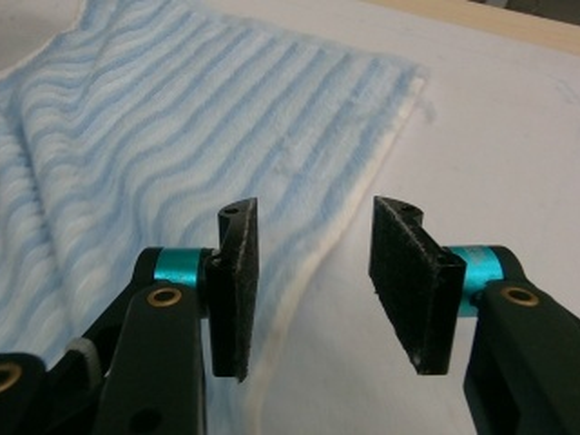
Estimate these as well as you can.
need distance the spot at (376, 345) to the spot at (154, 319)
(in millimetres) 104 millimetres
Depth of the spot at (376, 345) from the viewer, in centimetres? 14.6 centimetres
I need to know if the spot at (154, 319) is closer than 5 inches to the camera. yes
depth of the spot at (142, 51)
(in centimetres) 26.5 centimetres
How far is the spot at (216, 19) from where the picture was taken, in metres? 0.286 metres
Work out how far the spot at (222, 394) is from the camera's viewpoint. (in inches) 5.4 inches
